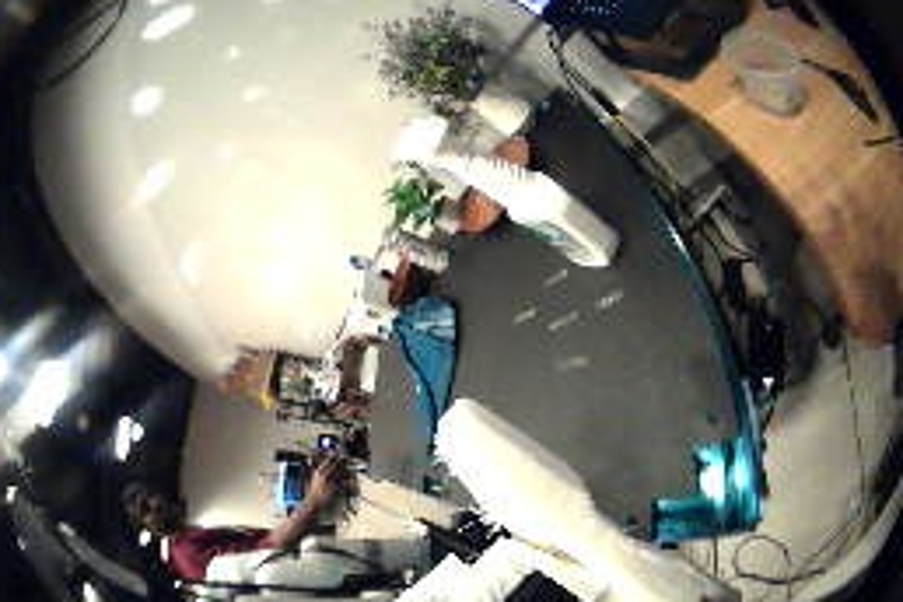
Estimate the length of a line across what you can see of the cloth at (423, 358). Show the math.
True size: about 34.4 cm
Endpoints: (423, 299), (423, 432)
Apparent size = 432 - 299 = 133 px
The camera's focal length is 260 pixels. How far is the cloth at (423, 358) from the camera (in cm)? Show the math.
Depth = focal length * true size / apparent size = 260 * 34.4 / 133 = 67.2 cm
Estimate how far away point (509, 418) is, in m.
0.399
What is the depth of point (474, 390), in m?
0.500
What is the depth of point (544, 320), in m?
0.391
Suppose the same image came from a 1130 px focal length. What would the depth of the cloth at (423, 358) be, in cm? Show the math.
Depth = focal length * true size / apparent size = 1130 * 34.4 / 133 = 292.3 cm
